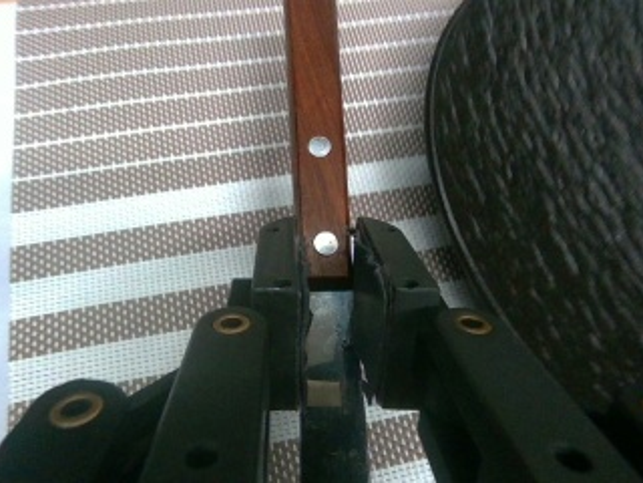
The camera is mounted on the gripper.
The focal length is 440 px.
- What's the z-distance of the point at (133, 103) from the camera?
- 14.8 centimeters.
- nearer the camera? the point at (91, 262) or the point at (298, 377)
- The point at (298, 377).
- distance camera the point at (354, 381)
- 8.6 centimeters.
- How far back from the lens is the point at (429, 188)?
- 15.0 centimeters.
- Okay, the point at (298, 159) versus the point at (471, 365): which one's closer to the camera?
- The point at (471, 365).
